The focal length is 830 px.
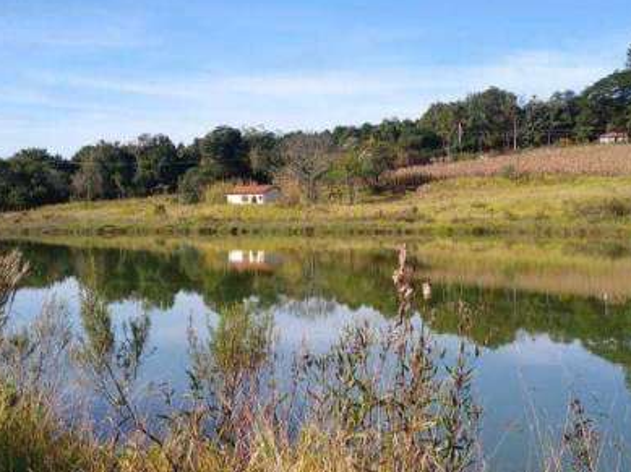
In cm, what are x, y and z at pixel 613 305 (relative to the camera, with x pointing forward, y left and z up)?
(1733, -639, -149)

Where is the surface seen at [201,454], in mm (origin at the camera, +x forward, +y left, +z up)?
(4525, 615, -1191)

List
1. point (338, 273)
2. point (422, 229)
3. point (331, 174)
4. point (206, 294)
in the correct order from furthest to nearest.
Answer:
point (331, 174) → point (422, 229) → point (338, 273) → point (206, 294)

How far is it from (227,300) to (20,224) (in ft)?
146

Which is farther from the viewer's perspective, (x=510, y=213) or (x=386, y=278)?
(x=510, y=213)

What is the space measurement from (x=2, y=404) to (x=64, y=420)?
715mm

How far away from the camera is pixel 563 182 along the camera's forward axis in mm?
58830

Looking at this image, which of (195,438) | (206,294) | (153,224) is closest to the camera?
(195,438)

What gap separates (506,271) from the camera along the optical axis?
80.6ft

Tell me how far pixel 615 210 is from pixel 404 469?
127 ft

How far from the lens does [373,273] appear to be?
82.7 feet

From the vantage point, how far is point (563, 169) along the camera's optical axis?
62.7 m

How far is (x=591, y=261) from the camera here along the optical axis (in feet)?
86.0

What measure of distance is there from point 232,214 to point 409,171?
2161 centimetres

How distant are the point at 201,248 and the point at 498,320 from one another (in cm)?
2716

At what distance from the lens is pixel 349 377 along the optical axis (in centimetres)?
379

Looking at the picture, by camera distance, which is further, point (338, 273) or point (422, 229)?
point (422, 229)

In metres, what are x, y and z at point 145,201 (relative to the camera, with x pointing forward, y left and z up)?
(73.39, 14.63, 2.89)

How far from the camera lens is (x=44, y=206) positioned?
7410 centimetres

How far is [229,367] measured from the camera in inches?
324

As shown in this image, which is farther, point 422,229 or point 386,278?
point 422,229

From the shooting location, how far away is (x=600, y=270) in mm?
23947

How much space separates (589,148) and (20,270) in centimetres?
6931
